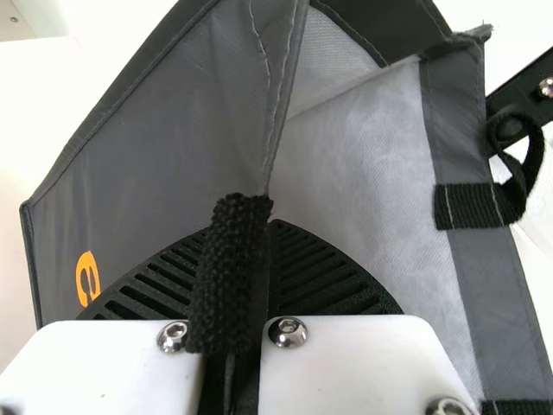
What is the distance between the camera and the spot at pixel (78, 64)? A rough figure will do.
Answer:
625mm
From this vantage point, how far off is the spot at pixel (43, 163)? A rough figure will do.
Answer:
514mm
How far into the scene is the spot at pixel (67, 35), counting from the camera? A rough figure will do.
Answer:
644mm
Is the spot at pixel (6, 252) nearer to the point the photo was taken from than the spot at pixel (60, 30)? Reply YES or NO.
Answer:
YES
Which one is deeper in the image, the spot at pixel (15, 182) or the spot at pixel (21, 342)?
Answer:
The spot at pixel (15, 182)
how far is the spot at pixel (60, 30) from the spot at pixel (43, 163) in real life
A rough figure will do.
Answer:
310mm
